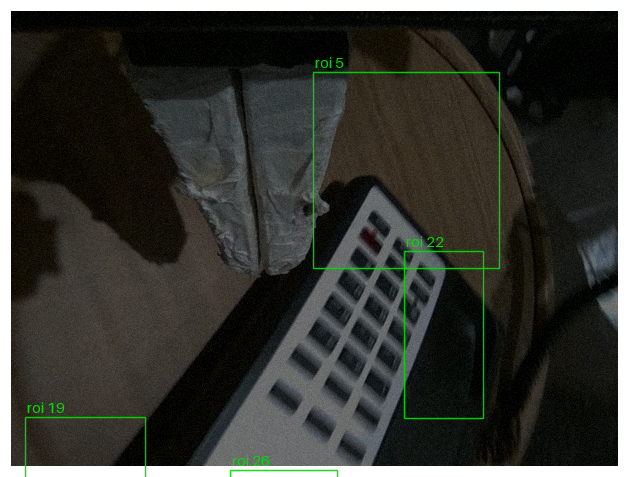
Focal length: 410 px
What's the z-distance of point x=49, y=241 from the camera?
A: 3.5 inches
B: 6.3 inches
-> B
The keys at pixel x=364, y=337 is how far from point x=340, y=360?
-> 0.8 inches
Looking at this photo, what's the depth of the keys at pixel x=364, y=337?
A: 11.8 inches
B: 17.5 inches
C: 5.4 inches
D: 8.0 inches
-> D
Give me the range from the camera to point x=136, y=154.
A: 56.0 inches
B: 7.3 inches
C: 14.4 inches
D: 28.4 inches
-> B
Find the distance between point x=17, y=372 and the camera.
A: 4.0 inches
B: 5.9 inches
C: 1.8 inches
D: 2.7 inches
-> B
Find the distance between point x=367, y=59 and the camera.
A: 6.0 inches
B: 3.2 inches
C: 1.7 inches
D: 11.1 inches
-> D
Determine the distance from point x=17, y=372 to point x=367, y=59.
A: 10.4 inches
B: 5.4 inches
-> A
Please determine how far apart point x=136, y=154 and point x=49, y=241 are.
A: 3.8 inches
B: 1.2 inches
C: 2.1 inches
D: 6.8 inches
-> C
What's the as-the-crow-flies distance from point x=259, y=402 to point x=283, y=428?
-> 0.6 inches
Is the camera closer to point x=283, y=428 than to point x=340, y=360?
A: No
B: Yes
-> B
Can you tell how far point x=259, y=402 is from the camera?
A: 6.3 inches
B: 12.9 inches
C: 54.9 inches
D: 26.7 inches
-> A
